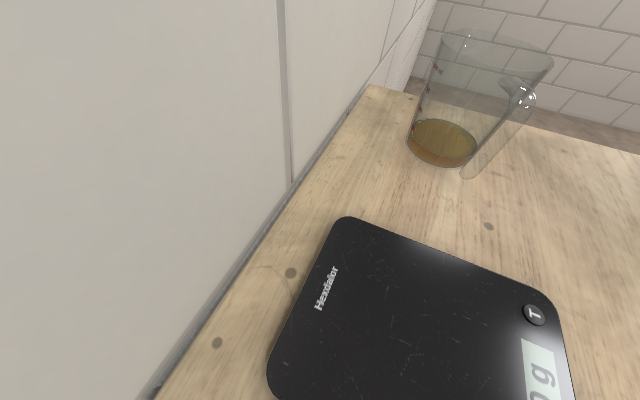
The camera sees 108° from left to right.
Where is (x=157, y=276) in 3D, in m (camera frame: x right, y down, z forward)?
(-0.097, 0.046, 0.139)

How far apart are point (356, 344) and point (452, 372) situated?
7.4 centimetres

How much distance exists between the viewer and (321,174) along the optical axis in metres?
0.323

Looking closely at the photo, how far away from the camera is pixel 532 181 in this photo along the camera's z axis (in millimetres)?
344

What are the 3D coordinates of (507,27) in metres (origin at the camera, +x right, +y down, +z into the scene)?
(1.672, -1.538, 2.072)

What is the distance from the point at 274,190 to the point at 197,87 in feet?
0.477

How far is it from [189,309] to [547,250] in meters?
0.380

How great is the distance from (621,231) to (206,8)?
19.42 inches

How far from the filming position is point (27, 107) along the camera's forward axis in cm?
6.7

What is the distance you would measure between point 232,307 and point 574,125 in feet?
10.898

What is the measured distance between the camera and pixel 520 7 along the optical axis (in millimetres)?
1959

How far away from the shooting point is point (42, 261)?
0.084 metres

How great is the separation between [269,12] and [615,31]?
317.2cm

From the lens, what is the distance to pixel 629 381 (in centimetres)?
19.6

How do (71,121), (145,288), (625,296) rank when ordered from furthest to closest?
(625,296), (145,288), (71,121)

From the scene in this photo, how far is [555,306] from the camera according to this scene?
0.758 ft

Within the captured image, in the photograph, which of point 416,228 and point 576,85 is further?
point 576,85

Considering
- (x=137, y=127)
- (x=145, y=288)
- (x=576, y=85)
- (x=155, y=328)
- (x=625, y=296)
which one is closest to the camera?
(x=137, y=127)

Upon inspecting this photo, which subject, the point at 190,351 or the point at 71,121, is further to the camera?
the point at 190,351

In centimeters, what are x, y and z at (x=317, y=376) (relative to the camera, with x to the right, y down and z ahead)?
(-0.2, 12.9, 16.9)

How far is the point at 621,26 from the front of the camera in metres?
1.818

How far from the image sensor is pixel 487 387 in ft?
0.565

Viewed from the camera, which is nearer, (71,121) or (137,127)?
(71,121)
